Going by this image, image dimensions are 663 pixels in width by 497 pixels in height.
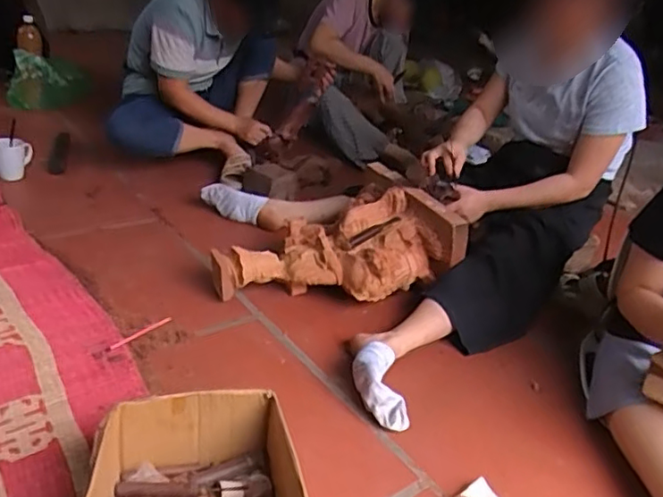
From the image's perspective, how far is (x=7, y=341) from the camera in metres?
1.08

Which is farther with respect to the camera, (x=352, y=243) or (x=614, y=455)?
(x=352, y=243)

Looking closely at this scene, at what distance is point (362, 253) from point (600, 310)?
52.2 cm

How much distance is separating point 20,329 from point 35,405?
0.683ft

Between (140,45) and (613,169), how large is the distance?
1.28m

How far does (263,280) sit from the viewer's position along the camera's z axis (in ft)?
4.15

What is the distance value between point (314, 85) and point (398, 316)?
832 millimetres

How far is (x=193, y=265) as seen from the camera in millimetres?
1377

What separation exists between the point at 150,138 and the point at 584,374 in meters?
1.20

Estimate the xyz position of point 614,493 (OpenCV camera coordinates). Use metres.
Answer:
(0.454, 0.394, 0.964)

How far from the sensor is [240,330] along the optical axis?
1209 millimetres

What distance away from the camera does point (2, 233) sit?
134.3 cm

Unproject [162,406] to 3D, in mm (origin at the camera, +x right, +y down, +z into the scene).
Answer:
(-230, 214, 814)

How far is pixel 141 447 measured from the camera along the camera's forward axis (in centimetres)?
82.7

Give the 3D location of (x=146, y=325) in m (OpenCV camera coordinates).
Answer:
(-0.359, 0.150, 1.167)

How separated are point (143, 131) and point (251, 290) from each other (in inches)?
23.46

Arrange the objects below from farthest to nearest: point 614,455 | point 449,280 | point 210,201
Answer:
point 210,201
point 449,280
point 614,455

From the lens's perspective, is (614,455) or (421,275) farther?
(421,275)

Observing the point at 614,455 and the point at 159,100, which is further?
the point at 159,100

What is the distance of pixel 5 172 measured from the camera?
1.60m

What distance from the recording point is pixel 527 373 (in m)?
1.17

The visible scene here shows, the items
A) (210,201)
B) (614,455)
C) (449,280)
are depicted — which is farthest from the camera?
(210,201)

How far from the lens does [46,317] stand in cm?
115.2
